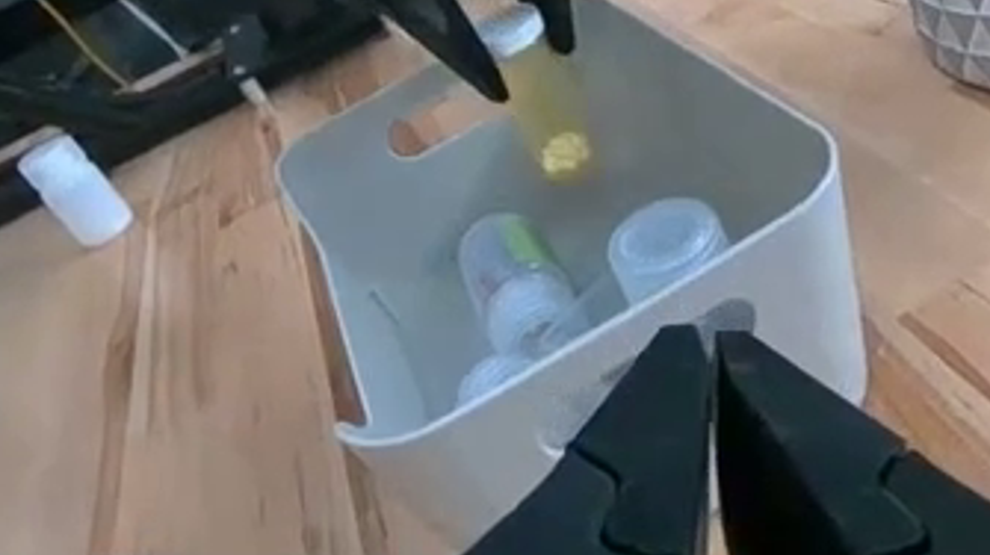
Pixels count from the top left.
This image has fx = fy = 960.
1. How far should the jaws open to grab the bottle at 542,81, in millimeters?
29 millimetres.
2. Tell me the distance from the viewpoint to the bottle at 542,81. Report lengths in millimeters.
359 millimetres.
